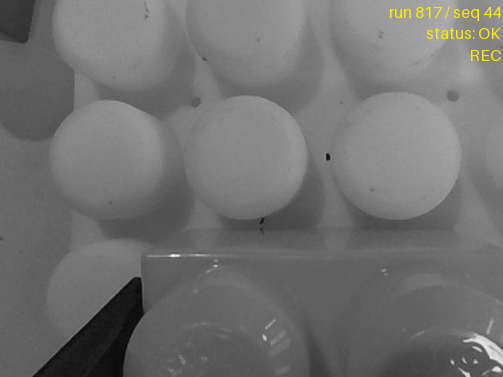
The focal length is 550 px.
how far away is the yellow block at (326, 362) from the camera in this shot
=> Roughly 84 mm.
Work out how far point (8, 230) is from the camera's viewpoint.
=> Roughly 155 mm.
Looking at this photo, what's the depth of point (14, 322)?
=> Roughly 154 mm.
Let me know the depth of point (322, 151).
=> Roughly 126 mm.
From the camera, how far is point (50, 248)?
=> Roughly 153 mm.
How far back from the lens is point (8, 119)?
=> Roughly 156 mm.
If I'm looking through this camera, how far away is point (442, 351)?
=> Roughly 67 mm.
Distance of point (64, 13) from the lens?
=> Roughly 123 mm.
